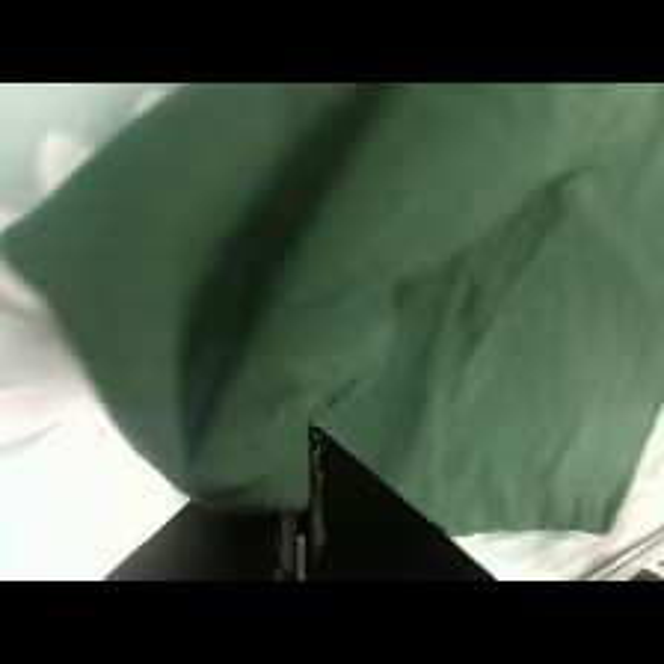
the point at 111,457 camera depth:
0.175 metres.
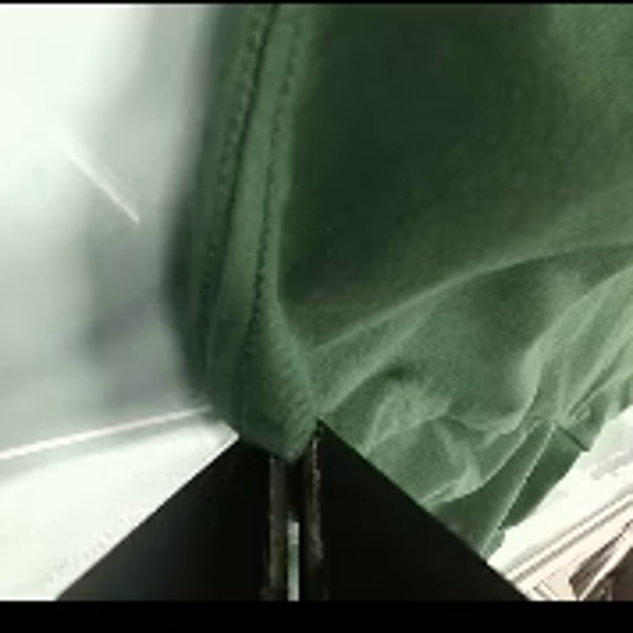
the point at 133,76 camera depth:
0.103 metres.
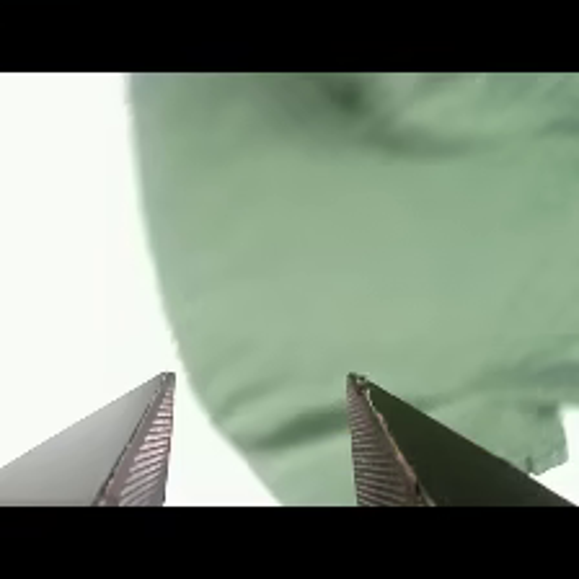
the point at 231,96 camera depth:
0.202 metres.
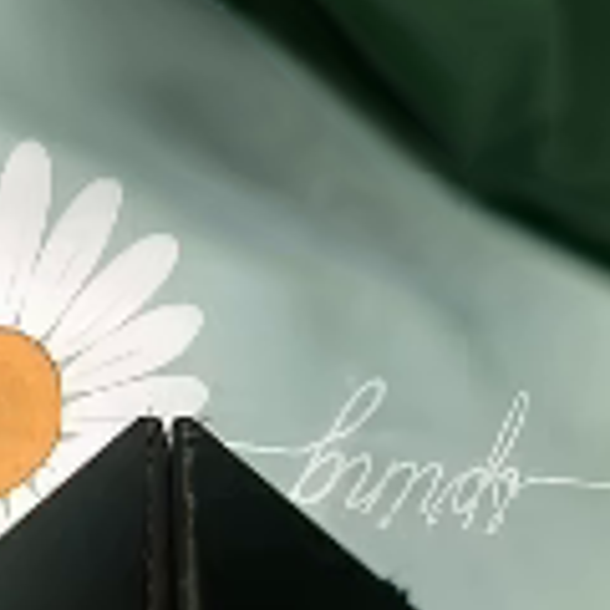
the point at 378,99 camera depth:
0.327 metres.
